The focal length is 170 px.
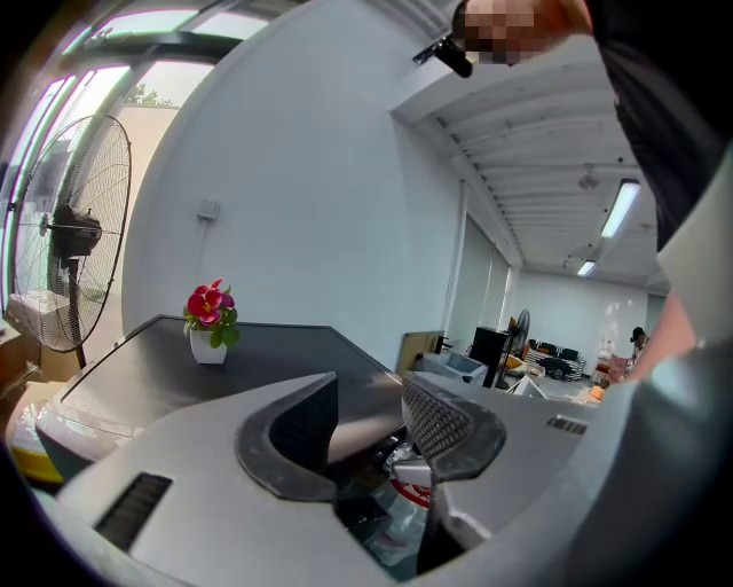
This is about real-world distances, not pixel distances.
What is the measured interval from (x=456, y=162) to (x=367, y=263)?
1478mm

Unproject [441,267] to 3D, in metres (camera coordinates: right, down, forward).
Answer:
(0.682, -0.226, 1.560)

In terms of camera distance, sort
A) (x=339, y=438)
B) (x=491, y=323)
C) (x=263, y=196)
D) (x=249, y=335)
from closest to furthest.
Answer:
(x=339, y=438)
(x=249, y=335)
(x=263, y=196)
(x=491, y=323)

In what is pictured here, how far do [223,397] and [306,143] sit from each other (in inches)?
42.62

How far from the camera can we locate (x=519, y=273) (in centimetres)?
405.5

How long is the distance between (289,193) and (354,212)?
0.377 meters

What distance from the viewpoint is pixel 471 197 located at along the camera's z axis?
1.863 metres

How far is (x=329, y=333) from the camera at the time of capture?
0.585 meters

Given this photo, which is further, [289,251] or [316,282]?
[316,282]

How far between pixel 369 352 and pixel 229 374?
3.336 ft

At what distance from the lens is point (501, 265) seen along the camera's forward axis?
3345 millimetres

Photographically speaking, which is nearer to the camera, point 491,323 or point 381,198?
point 381,198

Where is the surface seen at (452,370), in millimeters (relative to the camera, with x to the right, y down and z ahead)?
(638, 610, 1181)

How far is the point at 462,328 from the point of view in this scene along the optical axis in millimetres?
2400

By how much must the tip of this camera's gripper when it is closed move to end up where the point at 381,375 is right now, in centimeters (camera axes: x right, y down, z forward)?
(1.9, 13.1, 24.6)

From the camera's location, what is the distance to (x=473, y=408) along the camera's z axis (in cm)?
5.3

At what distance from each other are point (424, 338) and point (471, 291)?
4.803 ft

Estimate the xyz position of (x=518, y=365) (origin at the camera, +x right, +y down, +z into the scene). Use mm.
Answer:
(3011, 1496, 2701)

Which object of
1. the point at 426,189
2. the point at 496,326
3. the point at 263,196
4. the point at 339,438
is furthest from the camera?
the point at 496,326

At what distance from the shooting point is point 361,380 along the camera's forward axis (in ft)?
1.063

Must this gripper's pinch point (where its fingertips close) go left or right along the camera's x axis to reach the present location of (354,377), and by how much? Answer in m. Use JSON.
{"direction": "left", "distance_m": 0.039}

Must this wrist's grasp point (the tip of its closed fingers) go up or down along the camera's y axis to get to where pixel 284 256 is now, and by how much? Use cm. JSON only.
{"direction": "up", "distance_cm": 22.4}

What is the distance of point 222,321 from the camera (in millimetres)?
230

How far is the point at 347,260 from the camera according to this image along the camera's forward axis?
977 millimetres

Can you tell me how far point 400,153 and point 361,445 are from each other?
60.75 inches

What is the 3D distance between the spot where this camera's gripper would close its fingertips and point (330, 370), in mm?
271

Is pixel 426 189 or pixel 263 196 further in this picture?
pixel 426 189
